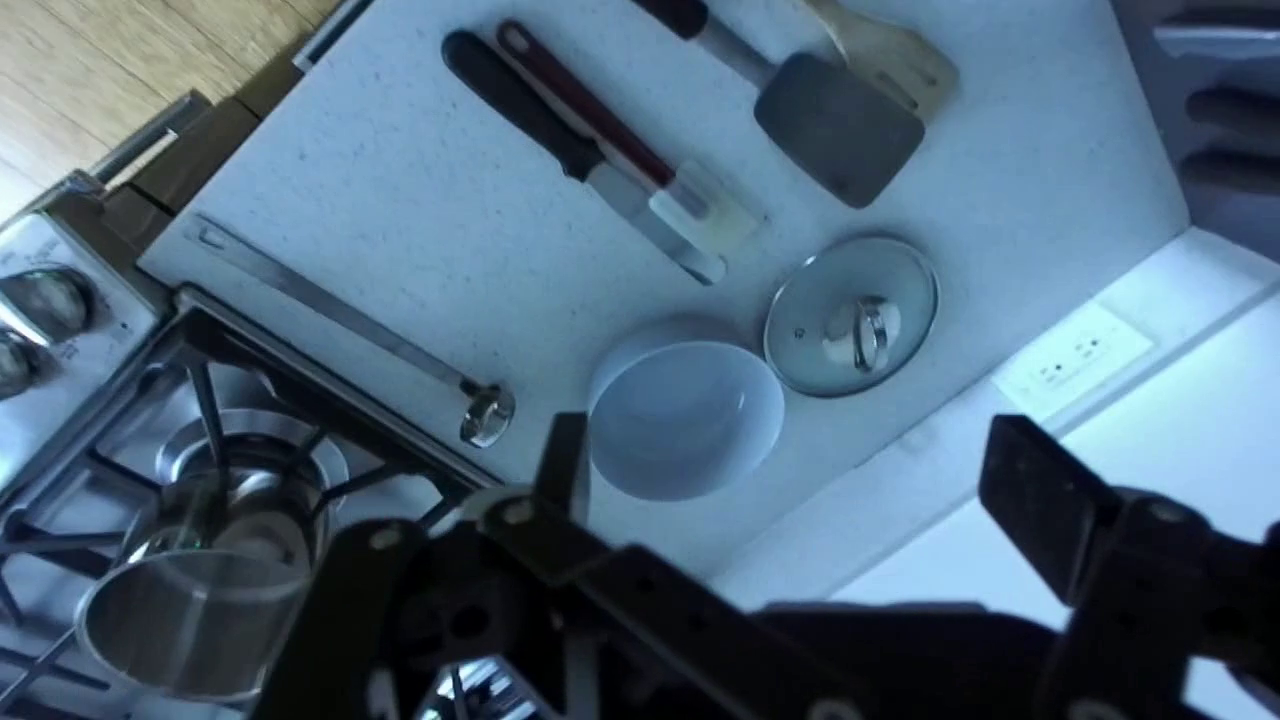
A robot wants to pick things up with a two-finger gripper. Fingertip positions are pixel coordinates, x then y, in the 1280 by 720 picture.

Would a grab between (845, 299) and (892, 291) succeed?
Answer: No

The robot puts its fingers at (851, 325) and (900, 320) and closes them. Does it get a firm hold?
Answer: Yes

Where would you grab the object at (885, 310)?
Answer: [[843, 371], [894, 297]]

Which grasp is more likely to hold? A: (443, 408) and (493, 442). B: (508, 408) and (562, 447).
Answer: A

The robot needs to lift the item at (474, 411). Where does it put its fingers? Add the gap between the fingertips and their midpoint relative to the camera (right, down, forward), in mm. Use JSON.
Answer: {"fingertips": [[454, 390], [516, 428]], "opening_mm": 67, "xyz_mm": [-138, 41, 634]}

